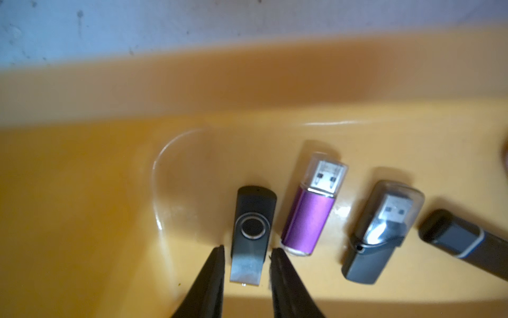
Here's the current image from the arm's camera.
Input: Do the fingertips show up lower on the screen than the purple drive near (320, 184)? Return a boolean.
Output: True.
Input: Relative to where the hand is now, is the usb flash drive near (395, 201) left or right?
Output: I'm going with right.
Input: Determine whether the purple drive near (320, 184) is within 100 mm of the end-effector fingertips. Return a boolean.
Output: True
